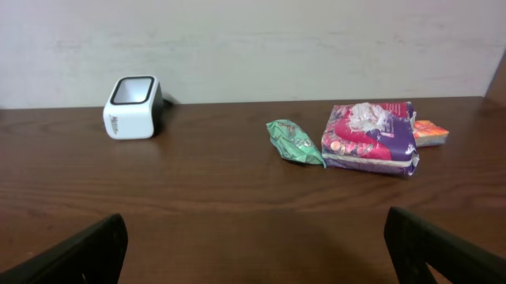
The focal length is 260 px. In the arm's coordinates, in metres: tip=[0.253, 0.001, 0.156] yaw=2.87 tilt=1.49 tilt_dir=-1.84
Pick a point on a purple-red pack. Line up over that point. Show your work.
Purple-red pack: at (368, 139)
Where the gripper would land: below the image
Offset right in the image: about 0.158 m
Offset up in the image: about 0.249 m
Image right, in the arm's axes = (cos(yaw), sin(yaw)) = (cos(2.87), sin(2.87)) = (-0.963, 0.268)
Image up, in the arm's axes = (-sin(yaw), cos(yaw)) = (-0.268, -0.963)
Move = offset right * image right + offset up * image up = 0.158 * (-0.963, 0.268) + 0.249 * (-0.268, -0.963) = (-0.219, -0.197) m
New position = tip + move = (0.253, 0.001) + (-0.219, -0.197) = (0.034, -0.196) m
Distance to move = sqrt((-0.219)^2 + (-0.197)^2) = 0.295 m
Lined up to begin with (within 0.02 m)? 0.295 >= 0.02, so no
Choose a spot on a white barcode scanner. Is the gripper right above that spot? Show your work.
White barcode scanner: at (134, 106)
Where the gripper would land: below the image
Offset right in the image: about -0.213 m
Offset up in the image: about 0.357 m
Image right, in the arm's axes = (cos(yaw), sin(yaw)) = (cos(2.87), sin(2.87)) = (-0.963, 0.268)
Image up, in the arm's axes = (-sin(yaw), cos(yaw)) = (-0.268, -0.963)
Move = offset right * image right + offset up * image up = -0.213 * (-0.963, 0.268) + 0.357 * (-0.268, -0.963) = (0.109, -0.401) m
New position = tip + move = (0.253, 0.001) + (0.109, -0.401) = (0.362, -0.400) m
Distance to move = sqrt(0.109^2 + (-0.401)^2) = 0.416 m
Lined up (within 0.02 m)? 0.416 >= 0.02, so no
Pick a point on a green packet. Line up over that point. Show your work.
Green packet: at (292, 142)
Where the gripper would land: below the image
Offset right in the image: about 0.058 m
Offset up in the image: about 0.278 m
Image right, in the arm's axes = (cos(yaw), sin(yaw)) = (cos(2.87), sin(2.87)) = (-0.963, 0.268)
Image up, in the arm's axes = (-sin(yaw), cos(yaw)) = (-0.268, -0.963)
Move = offset right * image right + offset up * image up = 0.058 * (-0.963, 0.268) + 0.278 * (-0.268, -0.963) = (-0.130, -0.252) m
New position = tip + move = (0.253, 0.001) + (-0.130, -0.252) = (0.123, -0.251) m
Distance to move = sqrt((-0.130)^2 + (-0.252)^2) = 0.284 m
Lined up to begin with (within 0.02 m)? 0.284 >= 0.02, so no
